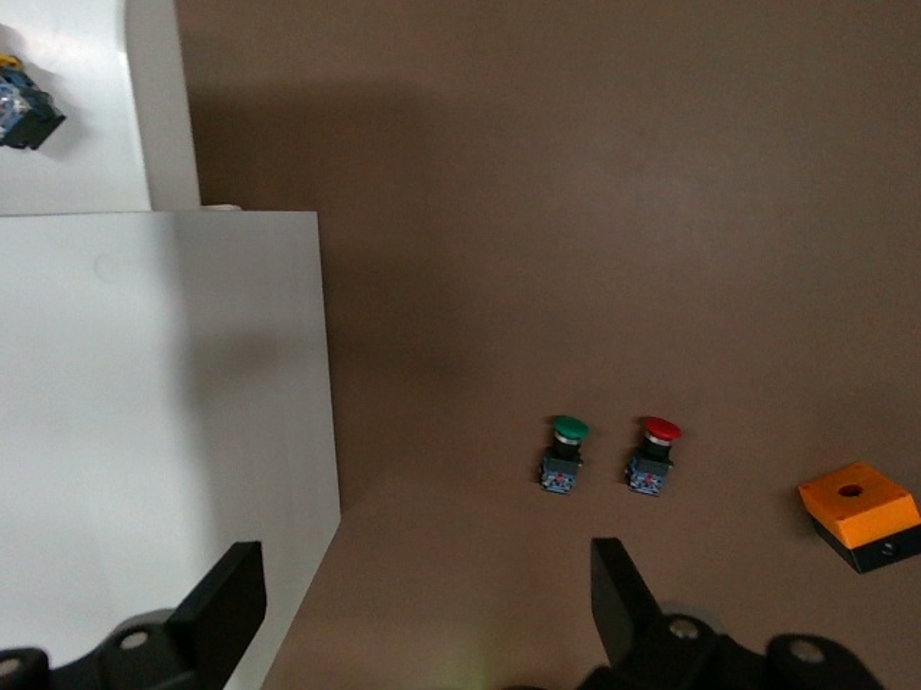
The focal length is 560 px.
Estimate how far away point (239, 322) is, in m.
0.390
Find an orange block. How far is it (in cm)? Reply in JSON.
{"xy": [858, 503], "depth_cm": 54.5}
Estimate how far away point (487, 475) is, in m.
0.628
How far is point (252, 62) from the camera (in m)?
0.536
